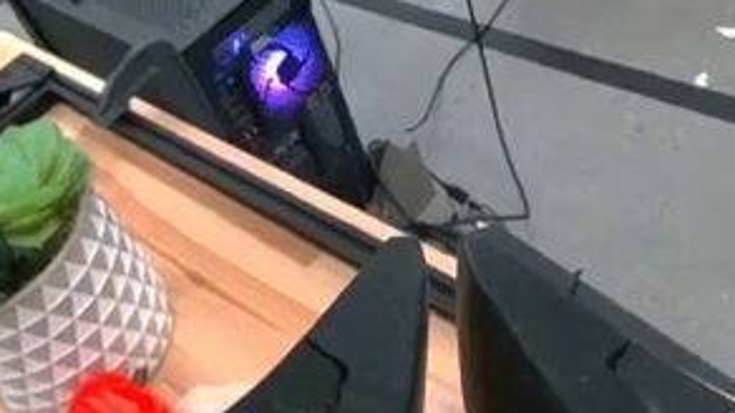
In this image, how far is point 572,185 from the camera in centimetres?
165.9

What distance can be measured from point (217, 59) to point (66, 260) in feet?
2.424

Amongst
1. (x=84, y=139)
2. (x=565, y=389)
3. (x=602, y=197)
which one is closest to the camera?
(x=565, y=389)

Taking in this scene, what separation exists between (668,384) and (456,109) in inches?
72.34

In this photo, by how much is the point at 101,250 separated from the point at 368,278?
1.428ft

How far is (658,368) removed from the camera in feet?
0.239

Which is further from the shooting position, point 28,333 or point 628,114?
point 628,114

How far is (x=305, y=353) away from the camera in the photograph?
0.244 ft

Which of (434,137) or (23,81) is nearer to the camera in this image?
(23,81)

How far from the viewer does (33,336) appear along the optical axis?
1.550 feet

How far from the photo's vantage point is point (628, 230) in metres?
1.553

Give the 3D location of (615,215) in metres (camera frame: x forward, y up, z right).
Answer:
(1.581, -0.015, 0.474)

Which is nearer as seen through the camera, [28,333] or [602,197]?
[28,333]

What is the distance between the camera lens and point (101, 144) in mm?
731

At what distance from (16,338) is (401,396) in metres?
0.450

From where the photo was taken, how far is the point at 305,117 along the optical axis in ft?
4.430

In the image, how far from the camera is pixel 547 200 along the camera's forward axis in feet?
5.415

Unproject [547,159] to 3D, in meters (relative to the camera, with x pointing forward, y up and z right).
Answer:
(1.716, 0.099, 0.375)

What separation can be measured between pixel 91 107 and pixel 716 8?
161.6cm

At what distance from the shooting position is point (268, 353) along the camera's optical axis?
545 millimetres

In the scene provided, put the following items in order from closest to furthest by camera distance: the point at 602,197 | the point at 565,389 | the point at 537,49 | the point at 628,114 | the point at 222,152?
1. the point at 565,389
2. the point at 222,152
3. the point at 602,197
4. the point at 628,114
5. the point at 537,49

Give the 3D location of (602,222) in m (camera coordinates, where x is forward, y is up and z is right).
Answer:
(1.581, -0.029, 0.450)

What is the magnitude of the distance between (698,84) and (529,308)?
1828 millimetres
